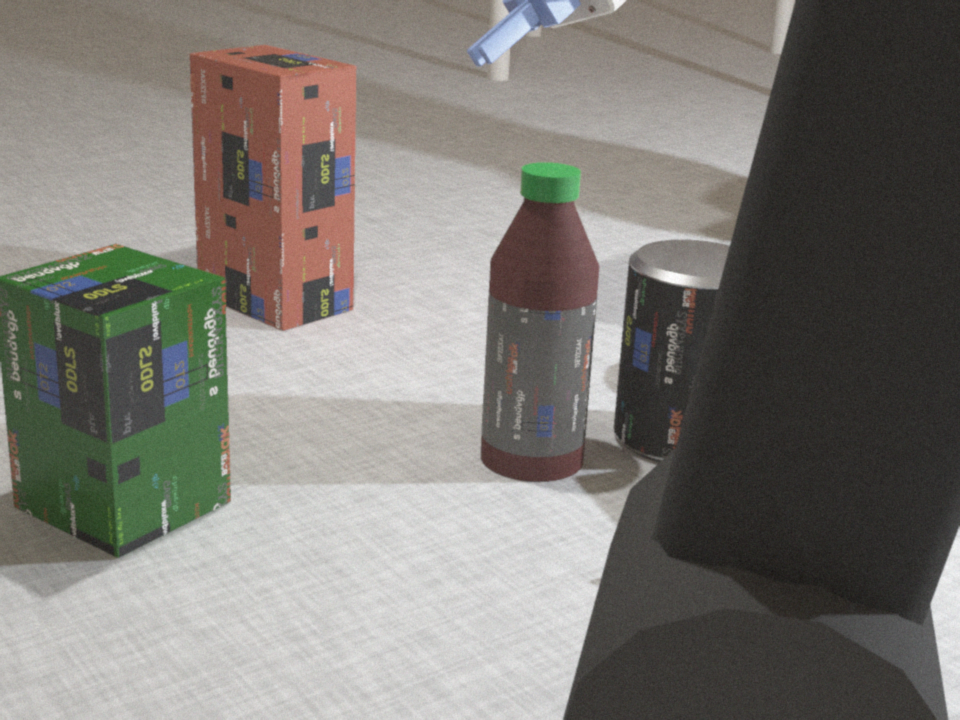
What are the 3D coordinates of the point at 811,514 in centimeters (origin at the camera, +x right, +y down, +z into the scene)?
(8.2, 3.8, 33.7)

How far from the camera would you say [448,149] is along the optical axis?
1.41 m

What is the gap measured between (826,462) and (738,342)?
37 millimetres

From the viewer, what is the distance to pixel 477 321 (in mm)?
945

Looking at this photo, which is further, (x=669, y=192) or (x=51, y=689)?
(x=669, y=192)

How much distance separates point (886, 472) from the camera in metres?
0.33

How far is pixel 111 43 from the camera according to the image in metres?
1.89

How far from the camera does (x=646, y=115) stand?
1.61 metres

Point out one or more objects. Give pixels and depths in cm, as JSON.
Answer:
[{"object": "box", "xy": [275, 180], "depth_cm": 87.4}]

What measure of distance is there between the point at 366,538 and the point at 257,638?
0.317 feet

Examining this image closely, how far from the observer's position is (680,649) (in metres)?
0.34

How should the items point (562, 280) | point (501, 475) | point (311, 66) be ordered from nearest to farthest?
1. point (562, 280)
2. point (501, 475)
3. point (311, 66)

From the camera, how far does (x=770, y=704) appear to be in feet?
1.12

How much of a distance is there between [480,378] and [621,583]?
0.47 metres

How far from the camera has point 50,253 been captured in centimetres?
103.8

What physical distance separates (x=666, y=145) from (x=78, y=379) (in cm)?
96.9

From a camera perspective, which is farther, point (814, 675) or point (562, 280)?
point (562, 280)

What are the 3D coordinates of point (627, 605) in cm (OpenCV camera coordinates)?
(3.9, 6.5, 36.3)
